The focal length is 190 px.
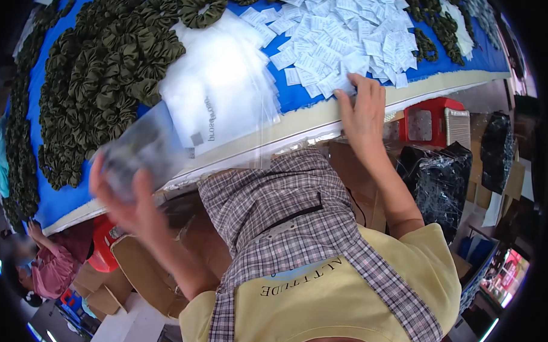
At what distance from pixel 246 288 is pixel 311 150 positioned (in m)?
0.388

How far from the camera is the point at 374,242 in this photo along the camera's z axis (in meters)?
0.230

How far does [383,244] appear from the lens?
22.0cm

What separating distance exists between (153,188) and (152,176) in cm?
1.8

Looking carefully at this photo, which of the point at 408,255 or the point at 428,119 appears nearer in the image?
the point at 408,255

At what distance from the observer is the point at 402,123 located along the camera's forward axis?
904 millimetres

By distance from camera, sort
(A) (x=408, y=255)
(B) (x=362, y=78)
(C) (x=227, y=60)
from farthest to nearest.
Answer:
1. (C) (x=227, y=60)
2. (B) (x=362, y=78)
3. (A) (x=408, y=255)

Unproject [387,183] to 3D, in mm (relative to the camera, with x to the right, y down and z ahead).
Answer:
(212, 25, 298)

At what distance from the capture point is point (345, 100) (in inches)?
11.37

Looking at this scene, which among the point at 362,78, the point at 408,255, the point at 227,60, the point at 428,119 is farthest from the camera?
the point at 428,119

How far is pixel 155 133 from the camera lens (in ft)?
0.647

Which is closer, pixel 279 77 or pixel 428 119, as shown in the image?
pixel 279 77

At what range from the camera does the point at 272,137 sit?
1.062 feet

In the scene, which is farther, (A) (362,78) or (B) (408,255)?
(A) (362,78)

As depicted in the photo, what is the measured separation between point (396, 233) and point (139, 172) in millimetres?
512

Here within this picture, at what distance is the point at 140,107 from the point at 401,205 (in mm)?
575

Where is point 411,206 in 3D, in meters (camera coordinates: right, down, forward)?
(0.284, 0.076, 0.299)

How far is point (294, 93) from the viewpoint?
31.0 cm

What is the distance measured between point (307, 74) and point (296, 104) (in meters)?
0.060

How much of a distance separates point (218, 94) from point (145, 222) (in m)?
0.242

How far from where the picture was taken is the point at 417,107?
1.082 metres

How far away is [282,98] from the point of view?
0.311 m

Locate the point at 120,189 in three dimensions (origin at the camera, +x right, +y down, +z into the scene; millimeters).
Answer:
(-191, 24, 171)
